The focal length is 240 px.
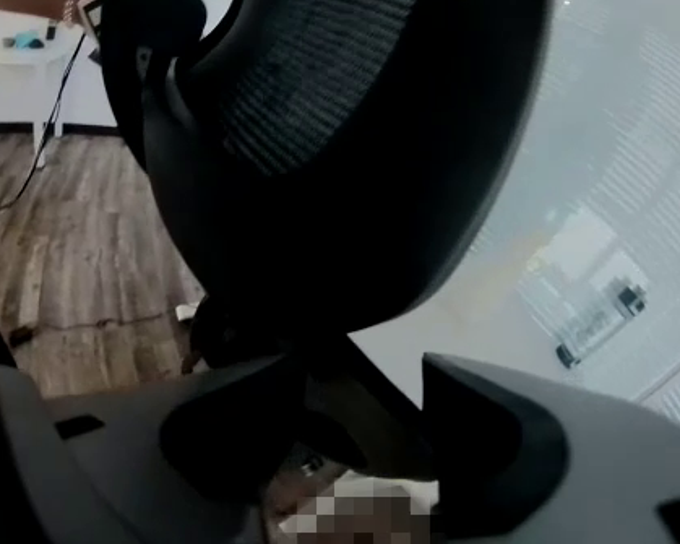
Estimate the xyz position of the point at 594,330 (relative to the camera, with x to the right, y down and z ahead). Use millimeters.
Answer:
(633, 178, 429)

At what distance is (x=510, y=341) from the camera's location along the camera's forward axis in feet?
1.626

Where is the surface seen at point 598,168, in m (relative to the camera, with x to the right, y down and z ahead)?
(0.618, -0.232, 0.362)

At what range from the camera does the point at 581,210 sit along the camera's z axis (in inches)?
16.33

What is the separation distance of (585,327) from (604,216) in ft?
0.942

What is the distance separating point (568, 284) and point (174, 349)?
1456mm

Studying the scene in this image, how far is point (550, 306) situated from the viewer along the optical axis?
50.4cm

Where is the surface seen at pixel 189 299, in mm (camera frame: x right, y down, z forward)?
(-768, 154, 1190)

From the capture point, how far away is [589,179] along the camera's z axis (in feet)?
1.260

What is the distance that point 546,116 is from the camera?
1.377 feet

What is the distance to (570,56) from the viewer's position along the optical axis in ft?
1.039

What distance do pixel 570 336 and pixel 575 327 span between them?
0.096 ft

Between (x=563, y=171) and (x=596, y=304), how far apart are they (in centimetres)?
35.4

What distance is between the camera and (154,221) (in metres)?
1.344

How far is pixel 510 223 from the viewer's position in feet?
1.812

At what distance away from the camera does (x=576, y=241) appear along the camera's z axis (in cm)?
43.7
